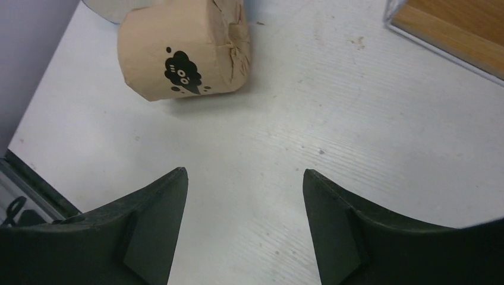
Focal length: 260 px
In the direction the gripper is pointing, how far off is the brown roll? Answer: 145 millimetres
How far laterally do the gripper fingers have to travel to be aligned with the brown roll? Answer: 58 millimetres left
